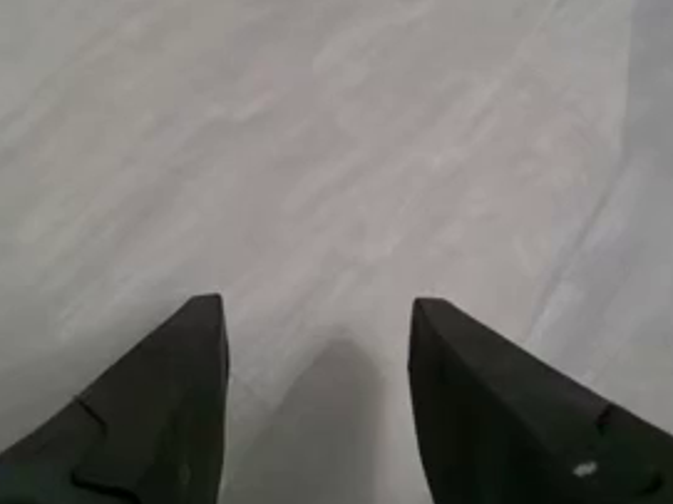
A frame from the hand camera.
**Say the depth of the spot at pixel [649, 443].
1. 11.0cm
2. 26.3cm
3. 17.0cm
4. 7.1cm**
4. 7.1cm

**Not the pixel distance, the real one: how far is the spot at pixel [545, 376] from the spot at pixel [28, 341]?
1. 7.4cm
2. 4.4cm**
1. 7.4cm

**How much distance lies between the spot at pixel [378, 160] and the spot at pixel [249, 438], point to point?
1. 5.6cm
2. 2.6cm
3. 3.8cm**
1. 5.6cm

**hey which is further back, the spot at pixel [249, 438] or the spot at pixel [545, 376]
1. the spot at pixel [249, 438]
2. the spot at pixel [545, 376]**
1. the spot at pixel [249, 438]

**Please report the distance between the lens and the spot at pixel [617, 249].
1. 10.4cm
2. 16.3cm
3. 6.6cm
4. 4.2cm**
2. 16.3cm

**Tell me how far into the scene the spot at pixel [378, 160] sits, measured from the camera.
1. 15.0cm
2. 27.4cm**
1. 15.0cm

